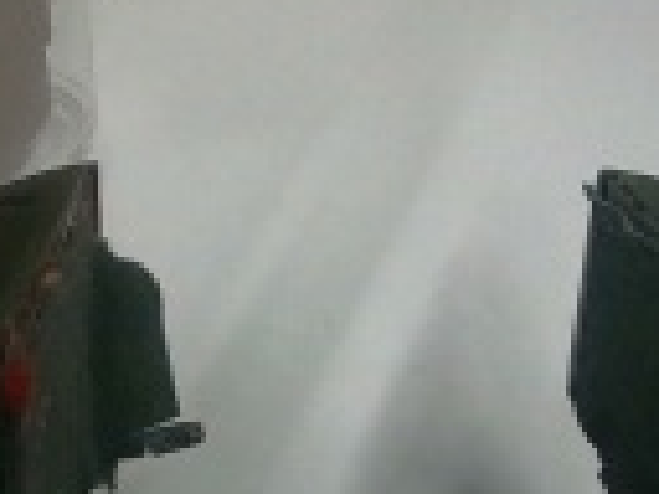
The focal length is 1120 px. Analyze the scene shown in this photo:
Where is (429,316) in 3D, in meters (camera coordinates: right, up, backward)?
(0.011, -0.008, -0.131)

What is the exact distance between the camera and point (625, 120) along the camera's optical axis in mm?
151

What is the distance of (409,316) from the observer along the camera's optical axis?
13.0 centimetres

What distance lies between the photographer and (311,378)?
0.124 metres

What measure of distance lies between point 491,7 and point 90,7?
5.7 cm

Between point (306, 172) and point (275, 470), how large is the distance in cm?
4.0

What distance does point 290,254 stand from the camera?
13.3 centimetres

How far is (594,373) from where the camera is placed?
94 mm

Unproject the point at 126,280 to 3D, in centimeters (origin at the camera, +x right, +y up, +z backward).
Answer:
(-1.6, -0.3, -8.8)

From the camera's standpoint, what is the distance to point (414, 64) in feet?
0.503

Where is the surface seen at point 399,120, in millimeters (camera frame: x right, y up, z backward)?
(9, 17, -147)

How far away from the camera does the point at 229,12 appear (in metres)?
0.155

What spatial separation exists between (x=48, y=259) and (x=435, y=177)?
7.4cm

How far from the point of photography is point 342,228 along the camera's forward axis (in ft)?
0.447

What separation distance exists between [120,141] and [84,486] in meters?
0.067

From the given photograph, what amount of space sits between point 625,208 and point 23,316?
4.8 cm

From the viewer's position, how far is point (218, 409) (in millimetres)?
120
